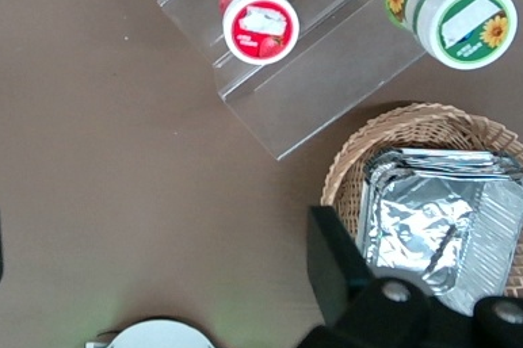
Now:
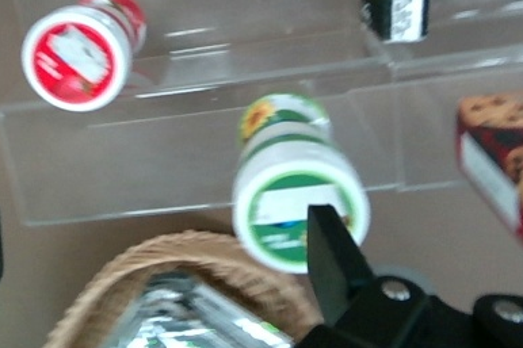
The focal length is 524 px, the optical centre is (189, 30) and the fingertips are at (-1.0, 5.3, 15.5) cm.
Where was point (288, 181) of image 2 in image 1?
[453, 10]
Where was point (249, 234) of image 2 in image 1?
[447, 56]
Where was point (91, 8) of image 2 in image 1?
out of view
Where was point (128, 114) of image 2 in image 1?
[305, 45]
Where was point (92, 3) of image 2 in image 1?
out of view
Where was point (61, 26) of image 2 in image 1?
[242, 10]
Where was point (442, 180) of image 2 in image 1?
out of view
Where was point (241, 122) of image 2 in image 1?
[388, 4]
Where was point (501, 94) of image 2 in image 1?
out of view
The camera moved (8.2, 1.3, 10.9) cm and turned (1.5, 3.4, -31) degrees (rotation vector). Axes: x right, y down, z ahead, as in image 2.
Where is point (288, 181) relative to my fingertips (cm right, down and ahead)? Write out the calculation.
Same point in image 1: (453, 10)
Lens distortion: small
Corrected for the turn = (453, 10) rotated by (-1.5, -3.4, 31) degrees = (387, 151)
Shift in x = 387 - 288 = 99 px
Pixels from centre = 387 - 189 = 198 px
Depth = (focal length * move right - pixels from centre * move ahead) / shift = (524 * 8.2 - 198 * 10.9) / 99 = (4296.8 - 2158.2) / 99 = 2138.6 / 99 = 21.6 cm
Right of the camera = (x - centre x) * depth / focal length = (288 - 189) * 21.6 / 524 = 4.1 cm
Down from the camera = (y - centre y) * depth / focal length = (181 - 30) * 21.6 / 524 = 6.2 cm
From the fingertips = (right, down, depth) - fingertips = (4.1, 6.2, 21.6) - (-1.0, 5.3, 15.5) = (5.1, 0.9, 6.1) cm
Would closing now pinch that exact spot? no
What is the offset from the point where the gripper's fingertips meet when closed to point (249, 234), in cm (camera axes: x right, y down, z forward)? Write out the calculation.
Same point in image 1: (447, 56)
Lens distortion: small
Corrected for the turn = (447, 56) rotated by (-1.5, -3.4, 31) degrees = (360, 187)
Shift in x = 360 - 249 = 111 px
Pixels from centre = 360 - 189 = 171 px
Depth = (focal length * move right - pixels from centre * move ahead) / shift = (524 * 8.2 - 171 * 10.9) / 111 = (4296.8 - 1863.9) / 111 = 2432.9 / 111 = 21.9 cm
Right of the camera = (x - centre x) * depth / focal length = (249 - 189) * 21.9 / 524 = 2.5 cm
Down from the camera = (y - centre y) * depth / focal length = (234 - 30) * 21.9 / 524 = 8.5 cm
From the fingertips = (right, down, depth) - fingertips = (2.5, 8.5, 21.9) - (-1.0, 5.3, 15.5) = (3.5, 3.2, 6.4) cm
Would closing now pinch that exact spot? no
